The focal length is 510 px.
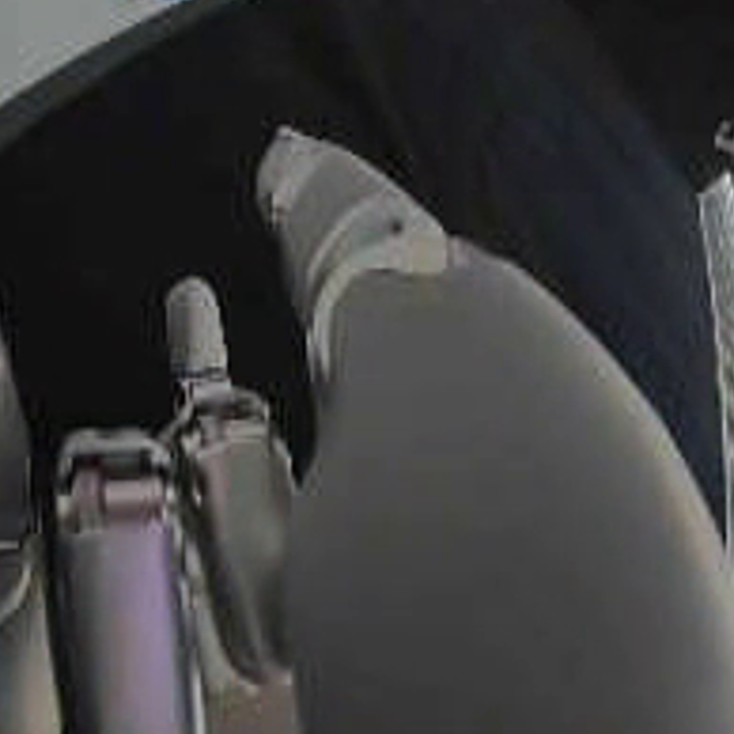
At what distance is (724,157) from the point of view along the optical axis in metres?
2.150

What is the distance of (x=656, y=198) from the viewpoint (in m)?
1.819

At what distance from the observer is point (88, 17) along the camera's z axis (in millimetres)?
226

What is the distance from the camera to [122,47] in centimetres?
28.0

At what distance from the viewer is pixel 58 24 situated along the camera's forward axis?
20.8cm

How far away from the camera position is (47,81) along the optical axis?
23.0 centimetres

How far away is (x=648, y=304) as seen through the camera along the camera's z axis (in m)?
1.486

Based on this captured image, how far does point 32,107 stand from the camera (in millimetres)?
234
